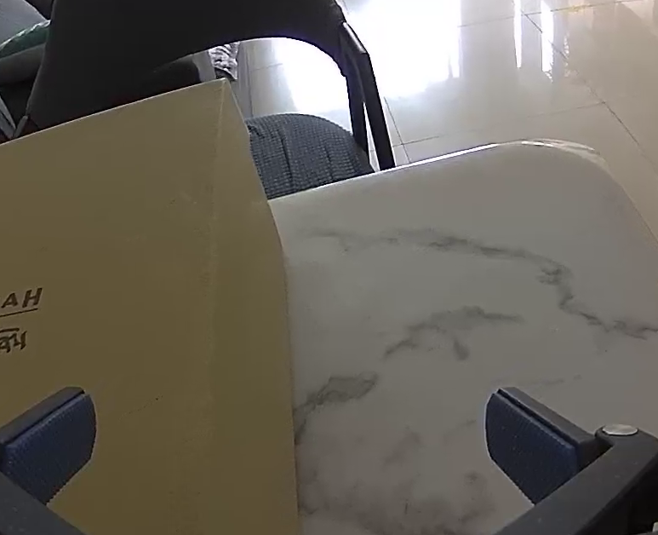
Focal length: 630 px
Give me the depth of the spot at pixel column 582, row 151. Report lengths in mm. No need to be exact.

approximately 417 millimetres

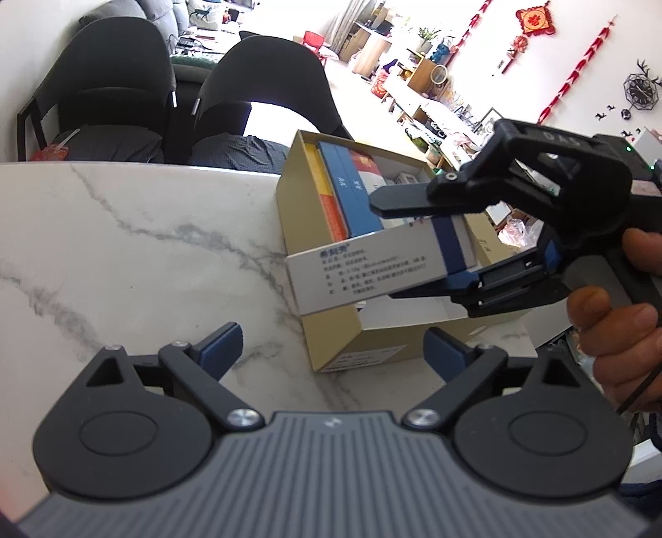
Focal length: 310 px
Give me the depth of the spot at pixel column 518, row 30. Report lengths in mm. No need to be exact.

approximately 1850 millimetres

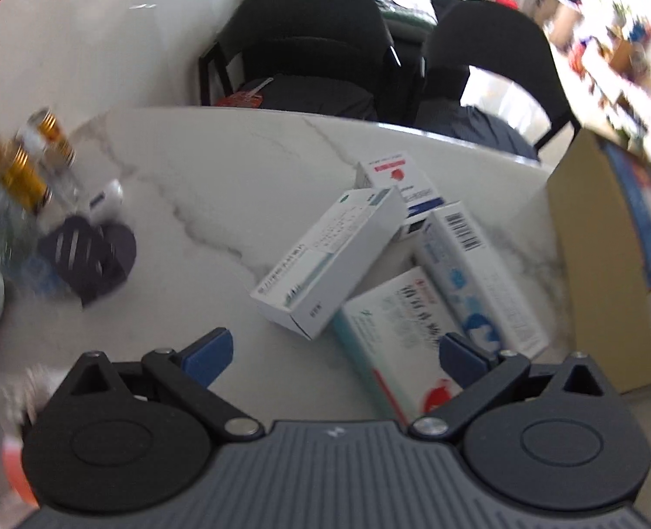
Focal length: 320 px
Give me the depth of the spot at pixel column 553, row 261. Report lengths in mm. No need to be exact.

approximately 298 millimetres

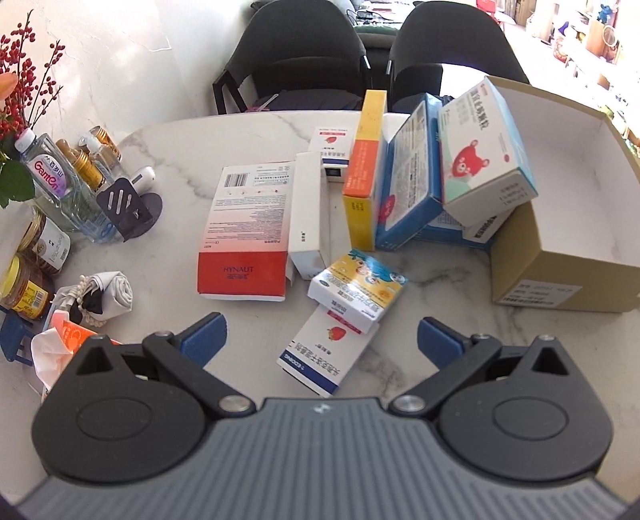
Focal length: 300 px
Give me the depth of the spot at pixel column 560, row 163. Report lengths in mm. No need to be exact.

approximately 366 millimetres

